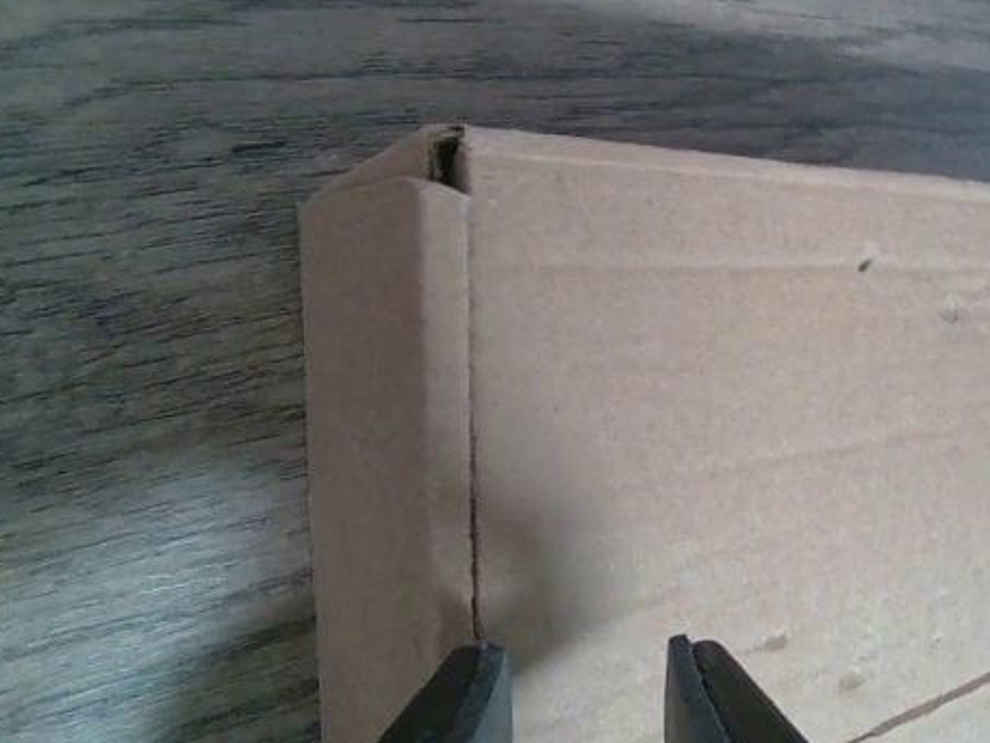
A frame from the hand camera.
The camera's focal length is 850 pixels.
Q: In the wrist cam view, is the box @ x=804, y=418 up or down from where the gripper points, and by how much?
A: 0.6 inches up
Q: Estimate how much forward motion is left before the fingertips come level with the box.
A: 1.4 inches
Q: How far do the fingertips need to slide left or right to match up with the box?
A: 1.2 inches right
